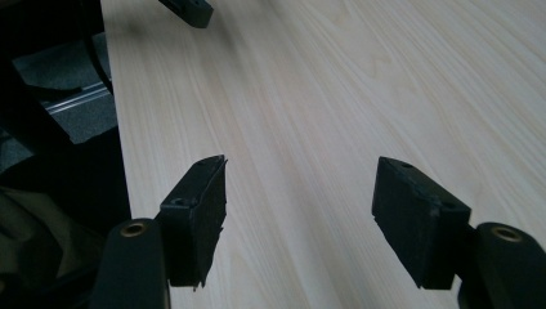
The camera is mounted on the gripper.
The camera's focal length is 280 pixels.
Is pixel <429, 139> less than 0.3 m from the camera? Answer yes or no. Yes
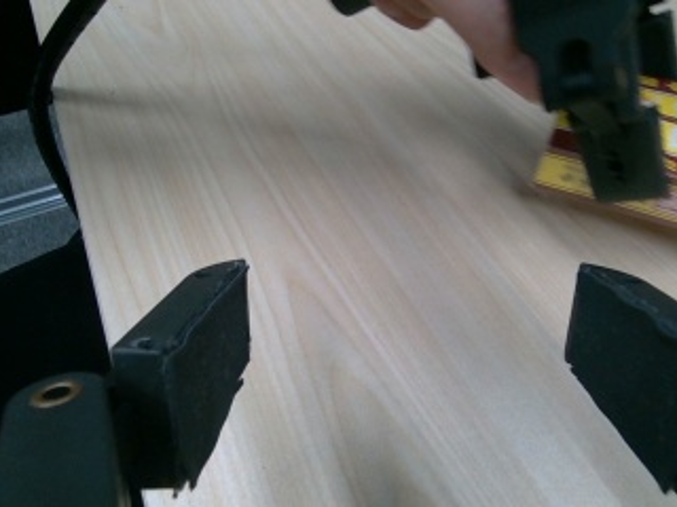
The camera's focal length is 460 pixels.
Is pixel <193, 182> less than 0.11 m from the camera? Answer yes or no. No
